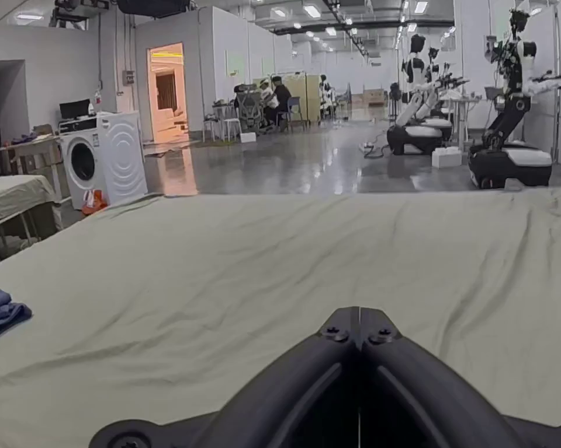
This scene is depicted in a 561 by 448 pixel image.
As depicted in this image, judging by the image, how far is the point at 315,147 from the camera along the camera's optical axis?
5180mm

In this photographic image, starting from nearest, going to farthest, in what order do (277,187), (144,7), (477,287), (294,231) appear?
(477,287) < (294,231) < (277,187) < (144,7)

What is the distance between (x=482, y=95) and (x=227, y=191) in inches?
128.25

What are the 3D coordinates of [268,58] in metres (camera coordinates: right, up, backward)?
(-0.454, 4.189, -7.859)

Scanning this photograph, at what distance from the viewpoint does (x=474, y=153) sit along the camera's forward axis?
7.750 feet

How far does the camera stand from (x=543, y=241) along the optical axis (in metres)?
0.62

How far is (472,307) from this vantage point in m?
0.49

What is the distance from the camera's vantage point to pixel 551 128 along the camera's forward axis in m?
2.63

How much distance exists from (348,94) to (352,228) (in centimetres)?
716.3

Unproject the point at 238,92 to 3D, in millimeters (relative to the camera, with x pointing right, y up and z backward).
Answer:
(-991, 2758, -6756)

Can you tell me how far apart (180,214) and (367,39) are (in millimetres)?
7604

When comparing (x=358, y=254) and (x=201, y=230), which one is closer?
(x=358, y=254)

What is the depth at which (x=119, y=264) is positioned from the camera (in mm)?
815

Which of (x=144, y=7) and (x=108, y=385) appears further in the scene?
(x=144, y=7)

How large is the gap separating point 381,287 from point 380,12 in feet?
28.47

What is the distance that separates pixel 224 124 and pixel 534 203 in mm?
6563

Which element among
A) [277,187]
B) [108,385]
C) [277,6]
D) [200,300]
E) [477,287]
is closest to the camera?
[108,385]

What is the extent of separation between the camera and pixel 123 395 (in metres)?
0.41

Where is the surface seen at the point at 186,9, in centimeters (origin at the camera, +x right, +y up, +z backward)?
(-243.9, 478.1, -650.8)

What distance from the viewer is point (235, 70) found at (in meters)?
7.51

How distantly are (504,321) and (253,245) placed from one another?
600mm

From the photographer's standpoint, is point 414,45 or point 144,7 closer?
point 414,45

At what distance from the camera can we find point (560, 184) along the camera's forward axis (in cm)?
215.3
